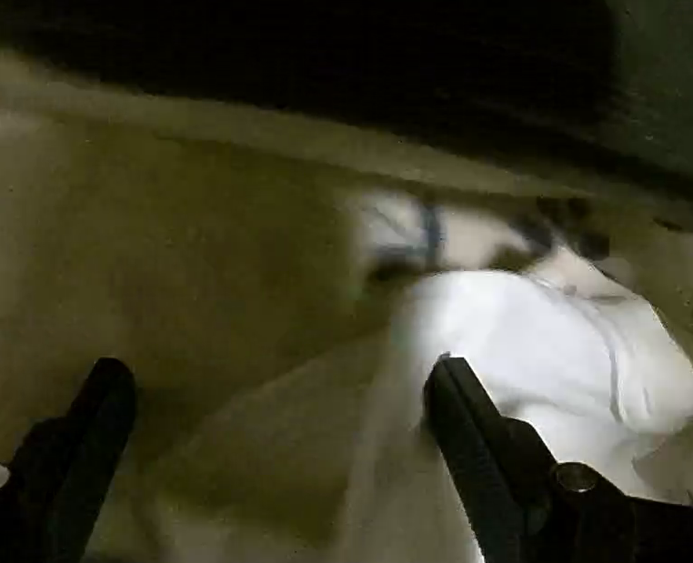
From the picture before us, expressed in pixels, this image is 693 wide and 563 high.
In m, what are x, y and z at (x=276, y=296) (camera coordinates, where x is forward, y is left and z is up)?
(0.144, 0.018, -0.004)

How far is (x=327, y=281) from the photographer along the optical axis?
0.152m

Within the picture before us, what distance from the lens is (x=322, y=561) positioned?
0.416ft

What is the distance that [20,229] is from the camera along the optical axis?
0.384 ft

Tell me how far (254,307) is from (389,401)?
0.043m

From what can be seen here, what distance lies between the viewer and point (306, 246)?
15.1 centimetres

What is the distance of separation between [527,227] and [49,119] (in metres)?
0.158

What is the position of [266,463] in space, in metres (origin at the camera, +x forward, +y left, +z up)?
(0.128, 0.018, -0.044)

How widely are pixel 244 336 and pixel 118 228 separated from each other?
4.1 cm

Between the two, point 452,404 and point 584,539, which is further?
point 452,404

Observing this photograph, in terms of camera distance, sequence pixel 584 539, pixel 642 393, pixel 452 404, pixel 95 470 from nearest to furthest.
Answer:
pixel 584 539
pixel 95 470
pixel 452 404
pixel 642 393

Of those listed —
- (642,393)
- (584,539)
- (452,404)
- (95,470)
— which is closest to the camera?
(584,539)

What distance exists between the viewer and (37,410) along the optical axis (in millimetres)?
111

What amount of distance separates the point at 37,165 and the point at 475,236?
133mm

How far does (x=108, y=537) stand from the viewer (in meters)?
0.112

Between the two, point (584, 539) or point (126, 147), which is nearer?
point (584, 539)

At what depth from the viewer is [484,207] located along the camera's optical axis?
183 millimetres

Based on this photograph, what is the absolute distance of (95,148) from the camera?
12.9cm

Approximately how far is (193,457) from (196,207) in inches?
2.49

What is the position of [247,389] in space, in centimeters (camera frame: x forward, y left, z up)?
(13.5, 2.4, -2.7)

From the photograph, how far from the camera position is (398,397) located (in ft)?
0.407

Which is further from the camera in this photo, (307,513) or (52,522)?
(307,513)

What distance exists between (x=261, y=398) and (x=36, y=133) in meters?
0.088
